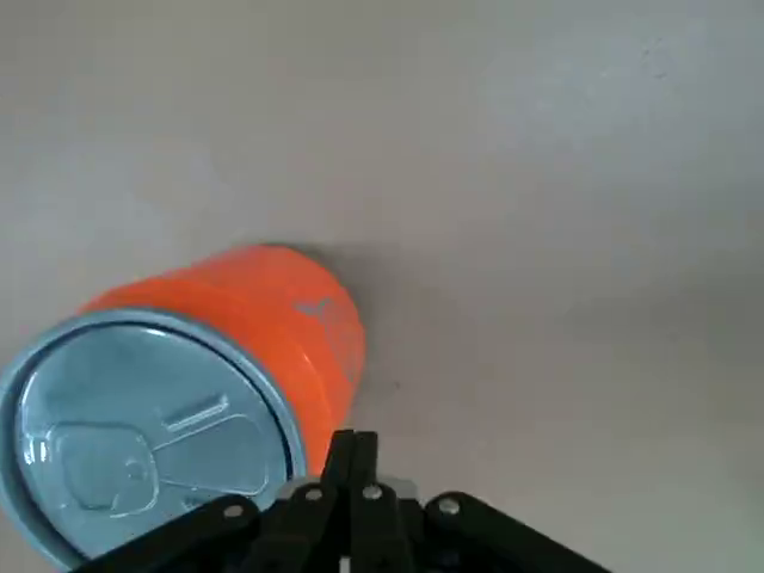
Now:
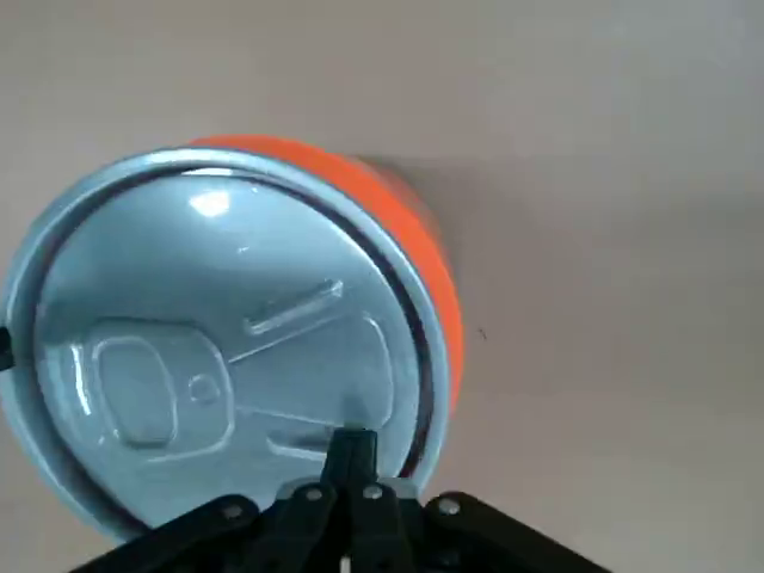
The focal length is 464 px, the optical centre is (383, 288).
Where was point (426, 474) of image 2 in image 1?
hidden
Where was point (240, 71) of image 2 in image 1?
[189, 174]
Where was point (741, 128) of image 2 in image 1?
[594, 220]
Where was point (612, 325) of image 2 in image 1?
[504, 378]
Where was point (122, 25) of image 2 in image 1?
[91, 137]
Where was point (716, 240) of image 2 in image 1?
[582, 308]
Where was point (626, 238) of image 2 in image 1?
[510, 307]
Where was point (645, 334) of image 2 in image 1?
[530, 385]
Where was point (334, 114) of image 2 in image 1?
[268, 208]
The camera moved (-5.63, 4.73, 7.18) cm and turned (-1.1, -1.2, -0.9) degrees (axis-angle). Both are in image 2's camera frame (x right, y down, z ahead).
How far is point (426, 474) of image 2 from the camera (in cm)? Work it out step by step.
Same point in image 1: hidden, so can't triangulate
Depth ≈ 16.2 cm
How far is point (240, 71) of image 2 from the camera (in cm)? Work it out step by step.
Same point in image 1: (189, 174)
Lens distortion: small
Corrected for the turn = (189, 174) rotated by (1.1, 1.2, 0.9) degrees = (201, 163)
Shift in y = 163 - 71 = 92 px
Pixels from centre = 163 - 288 = -125 px
Depth = (focal length × move down - pixels from centre × move ahead) / shift = (464 × 4.73 - (-125) × 7.18) / 92 = (2194.72 - (-897.5)) / 92 = 3092.22 / 92 = 33.6 cm
